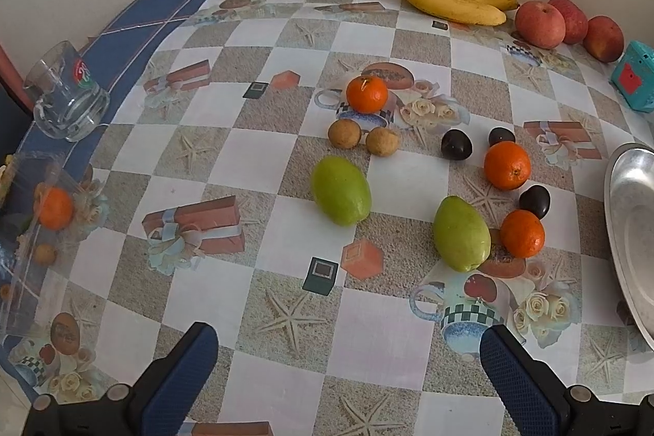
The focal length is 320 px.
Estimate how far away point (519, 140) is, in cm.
26.2
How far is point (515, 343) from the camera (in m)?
0.092
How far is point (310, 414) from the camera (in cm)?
18.5
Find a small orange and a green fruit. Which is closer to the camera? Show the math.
Small orange: at (367, 93), depth ≈ 24.9 cm
Green fruit: at (341, 196), depth ≈ 20.9 cm
Compare the depths: 20.9 < 24.9
Closer: green fruit
